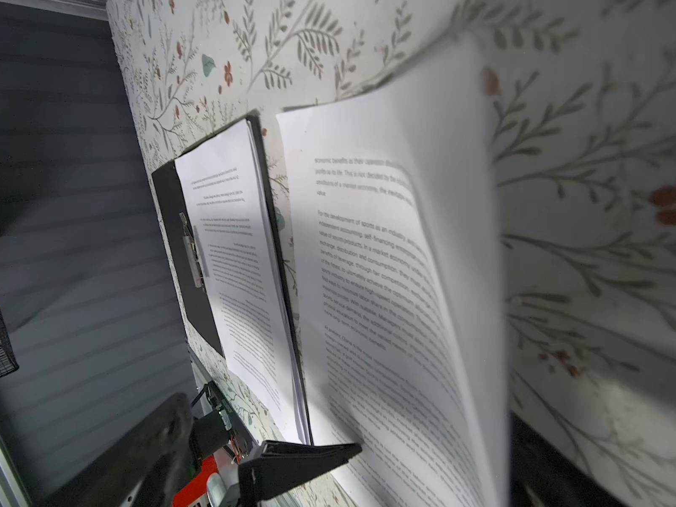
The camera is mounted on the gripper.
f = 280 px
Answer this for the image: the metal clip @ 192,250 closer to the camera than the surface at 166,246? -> yes
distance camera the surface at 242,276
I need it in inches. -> approx. 12.4 inches
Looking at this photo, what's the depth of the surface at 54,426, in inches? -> approx. 24.5 inches
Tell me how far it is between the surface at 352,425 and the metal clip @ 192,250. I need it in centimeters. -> approx. 30.0 centimeters
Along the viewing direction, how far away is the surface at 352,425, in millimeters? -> approx. 224 millimeters
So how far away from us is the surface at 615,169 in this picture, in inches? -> approx. 3.2 inches
